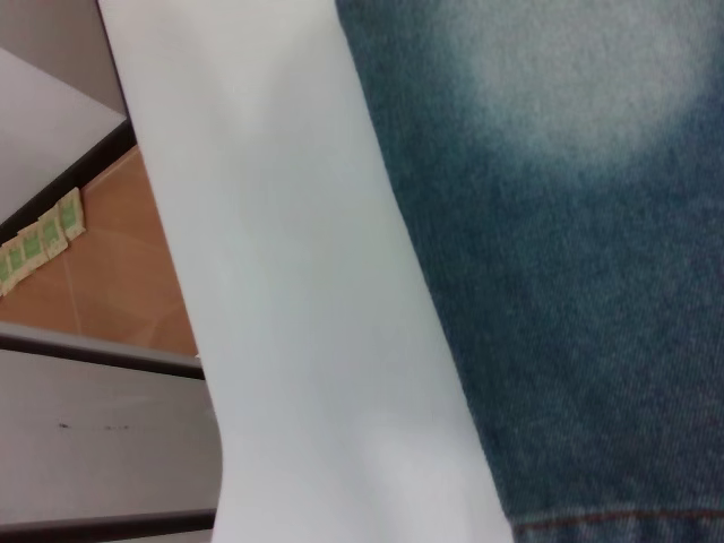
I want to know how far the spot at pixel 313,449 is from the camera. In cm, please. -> Somewhere near 23.9 centimeters.
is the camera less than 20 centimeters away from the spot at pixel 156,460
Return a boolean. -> False
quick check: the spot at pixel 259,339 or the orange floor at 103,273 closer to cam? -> The spot at pixel 259,339 is in front.
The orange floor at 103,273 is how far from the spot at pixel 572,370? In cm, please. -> About 135.8 centimeters, straight-line.
